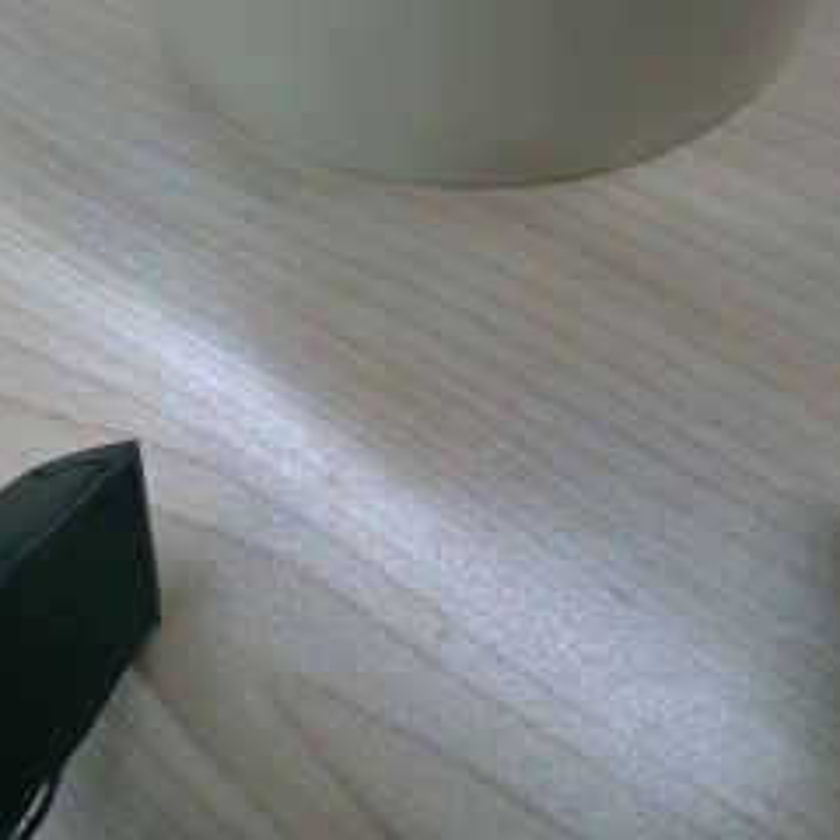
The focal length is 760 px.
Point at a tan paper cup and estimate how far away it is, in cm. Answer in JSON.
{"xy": [435, 92], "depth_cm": 11.3}
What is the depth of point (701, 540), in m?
0.101
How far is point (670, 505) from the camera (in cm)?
10.3
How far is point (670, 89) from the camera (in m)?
0.121
